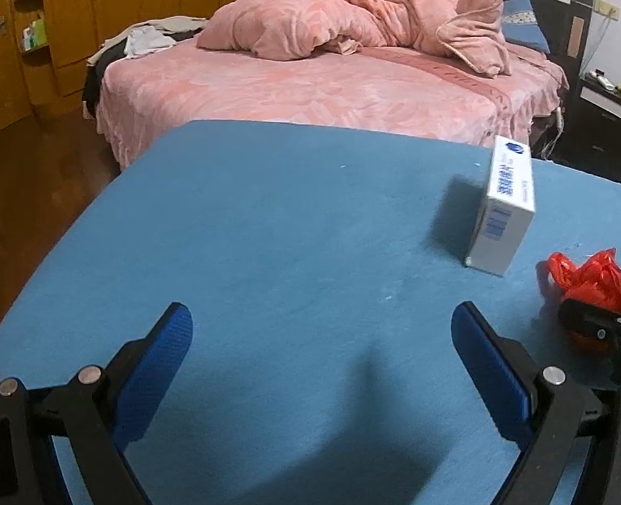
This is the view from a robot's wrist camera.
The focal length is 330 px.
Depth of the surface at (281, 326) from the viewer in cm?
17.6 cm
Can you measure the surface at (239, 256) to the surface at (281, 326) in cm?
6.1 cm
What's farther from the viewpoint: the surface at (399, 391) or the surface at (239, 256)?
The surface at (239, 256)
